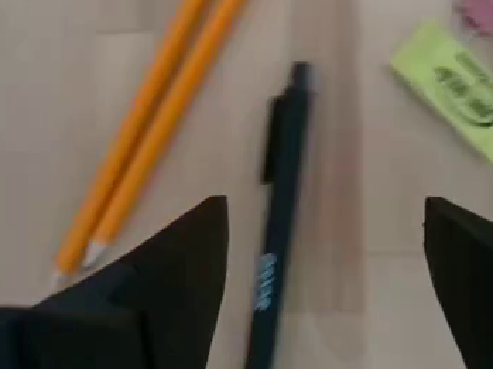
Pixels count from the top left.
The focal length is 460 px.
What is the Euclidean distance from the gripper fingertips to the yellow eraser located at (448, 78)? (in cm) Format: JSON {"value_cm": 7.3}
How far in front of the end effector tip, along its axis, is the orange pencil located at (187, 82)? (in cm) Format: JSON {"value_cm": 5.9}
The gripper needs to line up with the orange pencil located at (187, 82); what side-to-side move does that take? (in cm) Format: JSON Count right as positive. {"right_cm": -4.2}
